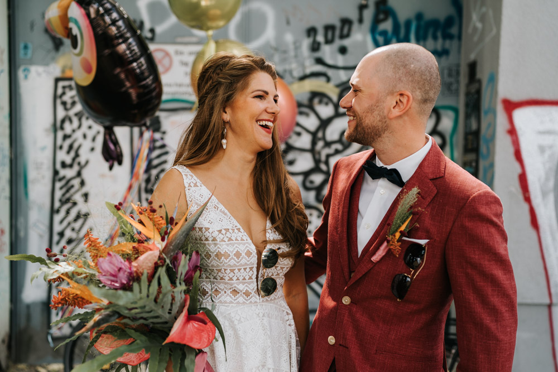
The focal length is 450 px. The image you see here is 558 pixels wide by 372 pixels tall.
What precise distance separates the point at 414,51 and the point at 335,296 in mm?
1169

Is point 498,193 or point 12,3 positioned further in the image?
point 12,3

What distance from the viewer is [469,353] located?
1.69 meters

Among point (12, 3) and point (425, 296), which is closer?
point (425, 296)

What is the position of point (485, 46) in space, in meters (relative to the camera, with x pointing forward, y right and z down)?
(4.23, 1.95, -1.32)

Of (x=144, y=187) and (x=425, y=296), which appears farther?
(x=144, y=187)

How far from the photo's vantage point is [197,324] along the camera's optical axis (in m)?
1.54

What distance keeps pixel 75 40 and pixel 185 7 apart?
0.98m

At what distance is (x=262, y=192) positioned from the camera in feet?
7.97

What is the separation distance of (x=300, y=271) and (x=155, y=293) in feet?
3.88

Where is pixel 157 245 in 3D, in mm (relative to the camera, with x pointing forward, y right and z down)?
(1575, -429, 208)

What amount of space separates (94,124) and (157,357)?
394cm

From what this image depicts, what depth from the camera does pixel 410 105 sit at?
2.02 m

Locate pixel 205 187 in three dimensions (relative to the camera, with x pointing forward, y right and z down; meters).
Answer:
(2.22, -0.37, 0.01)

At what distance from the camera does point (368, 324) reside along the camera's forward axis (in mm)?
1869

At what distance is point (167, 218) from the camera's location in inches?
66.7

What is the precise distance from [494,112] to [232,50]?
2410 mm

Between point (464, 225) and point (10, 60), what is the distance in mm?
4823

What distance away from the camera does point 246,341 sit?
2.05m

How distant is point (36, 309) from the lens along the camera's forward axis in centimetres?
480

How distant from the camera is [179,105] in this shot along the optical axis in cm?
486

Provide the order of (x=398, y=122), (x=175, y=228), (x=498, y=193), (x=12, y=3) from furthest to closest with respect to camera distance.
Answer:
(x=12, y=3)
(x=498, y=193)
(x=398, y=122)
(x=175, y=228)

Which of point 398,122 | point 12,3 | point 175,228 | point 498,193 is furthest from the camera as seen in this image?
point 12,3
